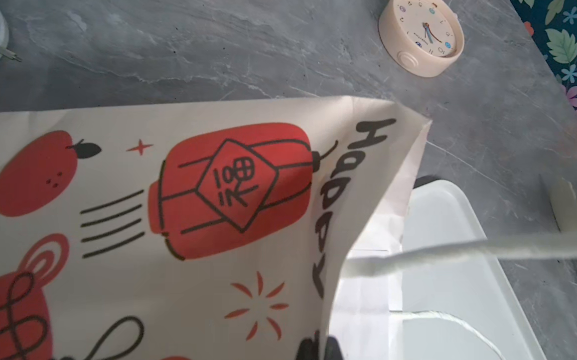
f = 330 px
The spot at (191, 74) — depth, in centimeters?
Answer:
35.0
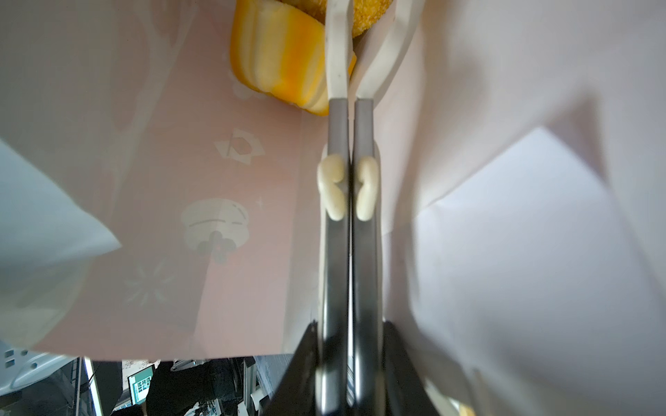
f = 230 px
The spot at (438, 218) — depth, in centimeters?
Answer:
8.6
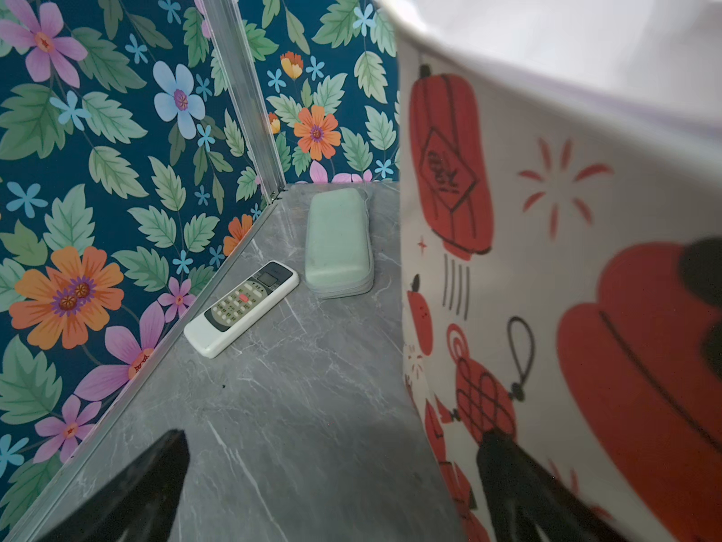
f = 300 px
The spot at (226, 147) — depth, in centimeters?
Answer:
49.3
